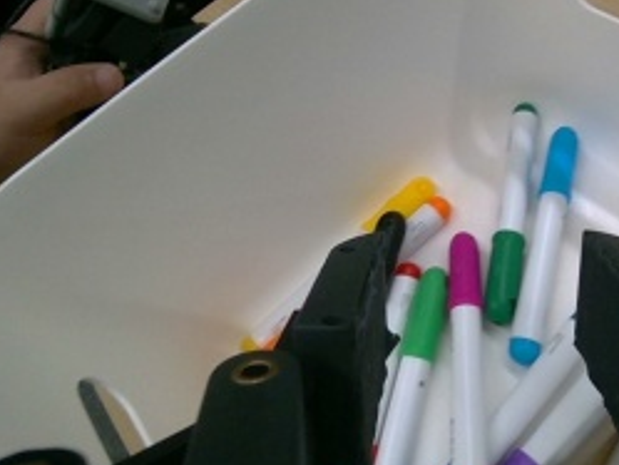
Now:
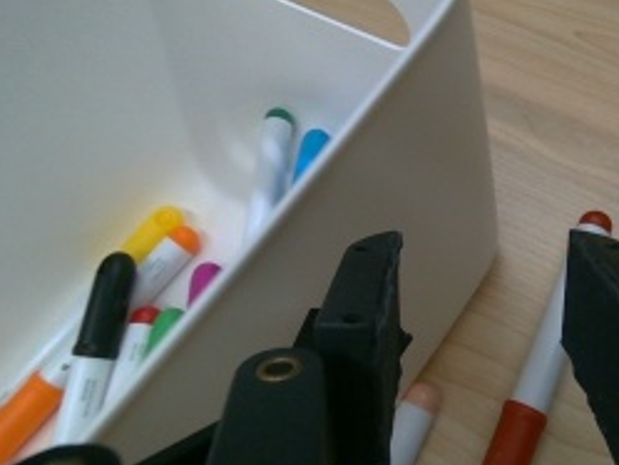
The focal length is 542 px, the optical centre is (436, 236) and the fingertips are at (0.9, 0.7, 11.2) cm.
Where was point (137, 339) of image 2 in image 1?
[406, 290]
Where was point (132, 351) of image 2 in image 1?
[402, 299]
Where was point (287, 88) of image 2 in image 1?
[541, 86]
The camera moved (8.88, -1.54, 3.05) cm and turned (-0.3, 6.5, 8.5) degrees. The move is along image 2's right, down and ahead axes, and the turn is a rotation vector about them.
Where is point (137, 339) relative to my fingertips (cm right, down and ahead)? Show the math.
Match in image 1: (406, 290)
Lens distortion: small
With the camera's turn undone = (406, 290) rotated by (0.3, -6.5, -8.5) degrees = (352, 296)
Shift in x = 352 − 137 = 215 px
Pixels from centre = 352 − 436 = -84 px
Depth = (focal length × move right − pixels from centre × move ahead) ÷ shift = (542 × 8.88 − (-84) × 3.05) ÷ 215 = (4812.96 − (-256.2)) ÷ 215 = 5069.16 ÷ 215 = 23.6 cm
Right of the camera = (x − centre x) × depth ÷ focal length = (137 − 436) × 23.6 ÷ 542 = -13.0 cm
Down from the camera = (y − centre y) × depth ÷ focal length = (339 − 236) × 23.6 ÷ 542 = 4.5 cm
From the fingertips = (right, down, depth) − fingertips = (-13.0, 4.5, 23.6) − (0.9, 0.7, 11.2) = (-13.9, 3.8, 12.4) cm
If I closed now, would that point be between the fingertips? no
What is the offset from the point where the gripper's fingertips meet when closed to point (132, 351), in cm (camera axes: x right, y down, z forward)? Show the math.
Match in image 1: (402, 299)
Lens distortion: small
With the camera's turn undone = (402, 299) rotated by (0.3, -6.5, -8.5) degrees = (349, 306)
Shift in x = 349 − 132 = 217 px
Pixels from centre = 349 − 436 = -87 px
Depth = (focal length × move right − pixels from centre × move ahead) ÷ shift = (542 × 8.88 − (-87) × 3.05) ÷ 217 = (4812.96 − (-265.35)) ÷ 217 = 5078.31 ÷ 217 = 23.4 cm
Right of the camera = (x − centre x) × depth ÷ focal length = (132 − 436) × 23.4 ÷ 542 = -13.1 cm
Down from the camera = (y − centre y) × depth ÷ focal length = (351 − 236) × 23.4 ÷ 542 = 5.0 cm
From the fingertips = (right, down, depth) − fingertips = (-13.1, 5.0, 23.4) − (0.9, 0.7, 11.2) = (-14.0, 4.3, 12.2) cm
If I closed now, would that point be between the fingertips? no
